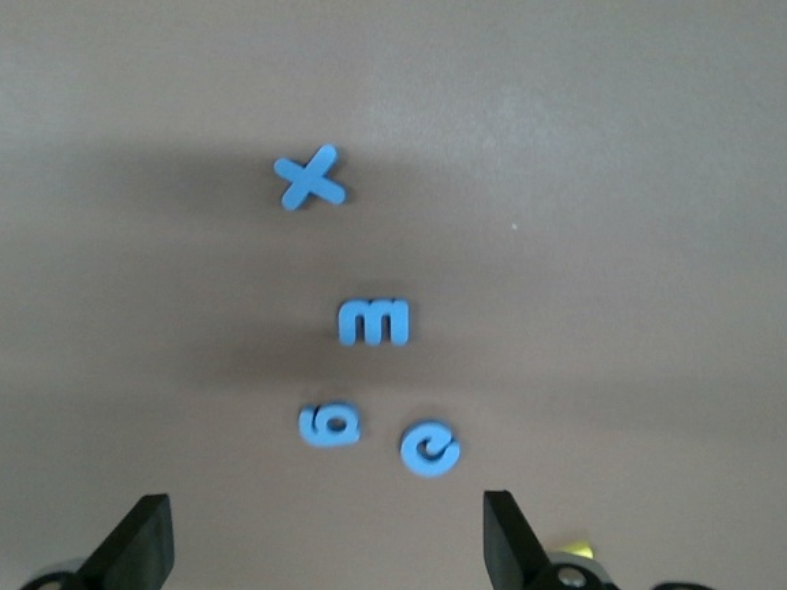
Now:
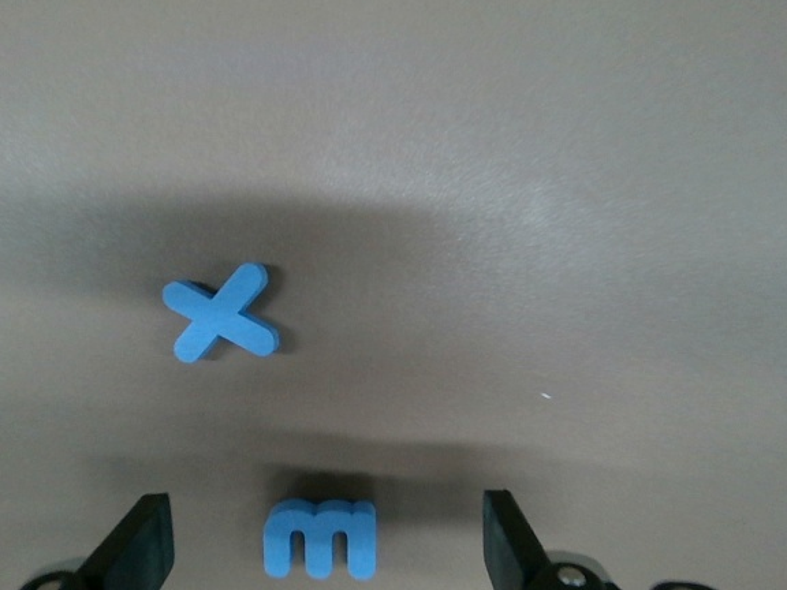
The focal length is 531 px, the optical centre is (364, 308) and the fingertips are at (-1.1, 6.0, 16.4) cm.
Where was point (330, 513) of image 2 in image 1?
[379, 302]
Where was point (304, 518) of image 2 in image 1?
[363, 305]
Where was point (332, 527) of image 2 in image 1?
[381, 311]
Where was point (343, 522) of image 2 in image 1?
[388, 307]
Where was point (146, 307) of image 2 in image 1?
[263, 176]
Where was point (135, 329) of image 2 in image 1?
[257, 190]
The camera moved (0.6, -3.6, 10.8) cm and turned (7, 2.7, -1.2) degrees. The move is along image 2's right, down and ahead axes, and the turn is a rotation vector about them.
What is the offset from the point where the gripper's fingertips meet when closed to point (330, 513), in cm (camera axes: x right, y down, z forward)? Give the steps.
Match in image 1: (379, 302)
Lens distortion: small
With the camera's turn undone = (379, 302) rotated by (-7, -2.7, 1.2) degrees = (353, 367)
Shift in y = 367 - 513 = -146 px
Pixels from centre = 367 - 308 = 59 px
Depth = (focal length * move down - pixels from centre * move ahead) / shift = (531 * (-3.6) - 59 * 10.8) / (-146) = (-1911.6 - 637.2) / (-146) = -2548.8 / (-146) = 17.5 cm
Right of the camera = (x - centre x) * depth / focal length = (330 - 364) * 17.5 / 531 = -1.1 cm
Down from the camera = (y - centre y) * depth / focal length = (513 - 308) * 17.5 / 531 = 6.8 cm
Offset = (right, down, depth) - fingertips = (-1.1, 6.8, 17.5) - (-1.1, 6.0, 16.4) = (0.0, 0.8, 1.1) cm
Between the fingers? maybe
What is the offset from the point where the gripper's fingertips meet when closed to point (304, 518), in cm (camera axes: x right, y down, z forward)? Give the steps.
Match in image 1: (363, 305)
Lens distortion: small
With the camera's turn undone = (363, 305) rotated by (-7, -2.7, 1.2) degrees = (337, 370)
Shift in y = 370 - 518 = -148 px
Pixels from centre = 370 - 308 = 62 px
Depth = (focal length * move down - pixels from centre * move ahead) / shift = (531 * (-3.6) - 62 * 10.8) / (-148) = (-1911.6 - 669.6) / (-148) = -2581.2 / (-148) = 17.4 cm
Right of the camera = (x - centre x) * depth / focal length = (304 - 364) * 17.4 / 531 = -2.0 cm
Down from the camera = (y - centre y) * depth / focal length = (518 - 308) * 17.4 / 531 = 6.9 cm
Offset = (right, down, depth) - fingertips = (-2.0, 6.9, 17.4) - (-1.1, 6.0, 16.4) = (-0.9, 0.9, 1.0) cm
Between the fingers? maybe
